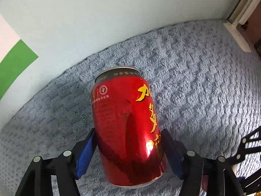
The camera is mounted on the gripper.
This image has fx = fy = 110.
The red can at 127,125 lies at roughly 82 mm from the camera.
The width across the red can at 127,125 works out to 53 mm.
